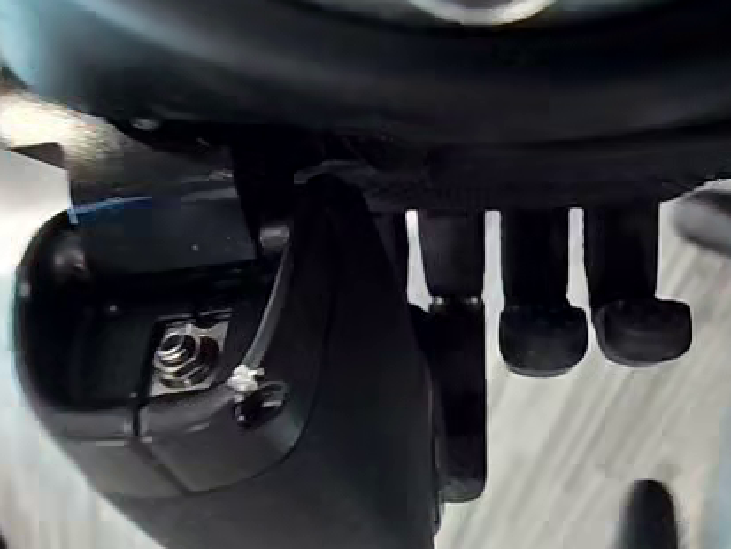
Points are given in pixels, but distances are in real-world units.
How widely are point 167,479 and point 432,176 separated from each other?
4.5cm

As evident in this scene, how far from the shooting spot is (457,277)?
0.414 feet

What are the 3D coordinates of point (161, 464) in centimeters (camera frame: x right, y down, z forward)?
(-2.0, 1.9, 5.6)

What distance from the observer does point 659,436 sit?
2.274 feet

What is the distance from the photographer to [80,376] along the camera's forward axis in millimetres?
60

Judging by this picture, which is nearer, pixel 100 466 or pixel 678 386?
pixel 100 466

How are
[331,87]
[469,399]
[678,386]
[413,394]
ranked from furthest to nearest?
[678,386], [469,399], [413,394], [331,87]

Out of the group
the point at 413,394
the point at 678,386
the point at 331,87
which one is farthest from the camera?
the point at 678,386

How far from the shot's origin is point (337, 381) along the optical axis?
0.208 ft

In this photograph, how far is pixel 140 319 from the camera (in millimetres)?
63

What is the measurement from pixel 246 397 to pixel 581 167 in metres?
0.048

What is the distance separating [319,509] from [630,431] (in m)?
0.772

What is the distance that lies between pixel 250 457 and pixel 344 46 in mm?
41

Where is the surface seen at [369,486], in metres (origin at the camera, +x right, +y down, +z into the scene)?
(0.001, 0.028, 0.070)

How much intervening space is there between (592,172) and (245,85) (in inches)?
1.73

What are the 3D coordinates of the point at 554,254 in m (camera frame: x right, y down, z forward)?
(0.046, -0.005, 0.124)

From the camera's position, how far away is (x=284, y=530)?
0.067 meters

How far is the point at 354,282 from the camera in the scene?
67 millimetres

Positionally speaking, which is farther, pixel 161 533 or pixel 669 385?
pixel 669 385

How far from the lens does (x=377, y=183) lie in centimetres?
7.1

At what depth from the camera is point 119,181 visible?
0.194 feet

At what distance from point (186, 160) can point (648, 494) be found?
0.267m

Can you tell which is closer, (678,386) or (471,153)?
(471,153)
